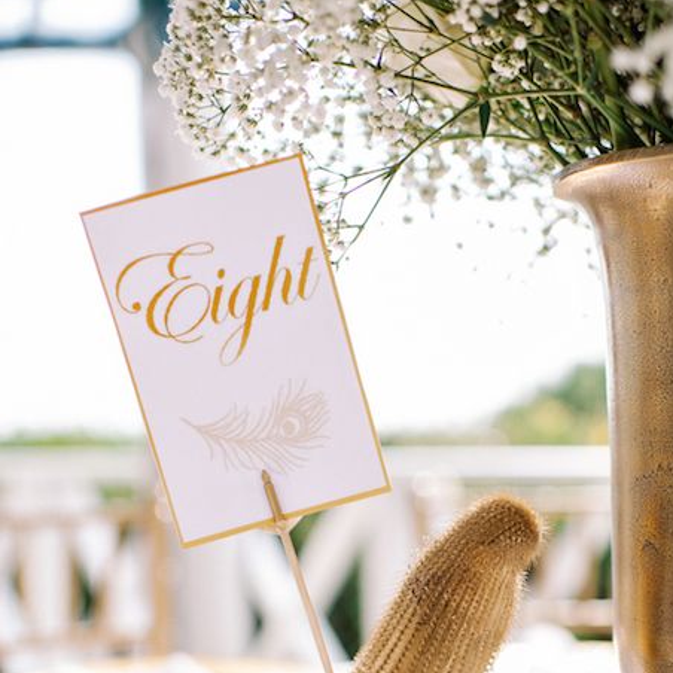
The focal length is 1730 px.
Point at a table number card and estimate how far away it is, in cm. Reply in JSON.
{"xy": [237, 349], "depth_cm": 71.9}
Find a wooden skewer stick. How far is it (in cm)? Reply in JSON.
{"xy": [307, 605], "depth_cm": 72.5}
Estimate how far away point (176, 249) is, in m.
0.71
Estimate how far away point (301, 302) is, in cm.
71.2
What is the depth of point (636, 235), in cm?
69.4
